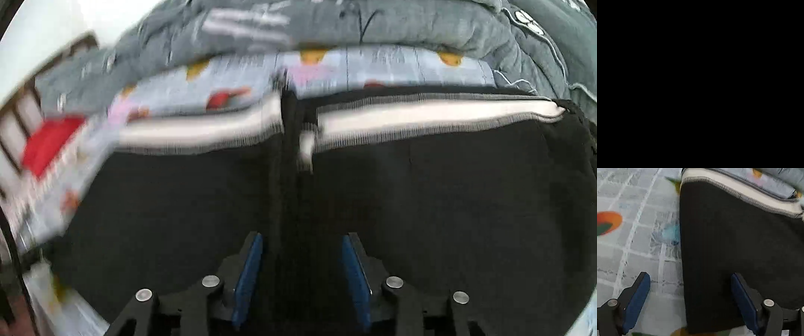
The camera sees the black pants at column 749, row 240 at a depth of 16.4 cm.
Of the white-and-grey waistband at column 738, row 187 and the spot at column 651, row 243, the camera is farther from the white-and-grey waistband at column 738, row 187.
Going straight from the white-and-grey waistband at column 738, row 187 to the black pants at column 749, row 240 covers 10.6 cm.
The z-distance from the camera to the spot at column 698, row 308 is 10.9 cm.
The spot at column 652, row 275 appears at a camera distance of 12.0 cm.
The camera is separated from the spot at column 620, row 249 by 12.2 cm.
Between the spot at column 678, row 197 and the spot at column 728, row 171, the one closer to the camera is the spot at column 678, row 197.
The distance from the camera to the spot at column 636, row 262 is 12.1 cm.
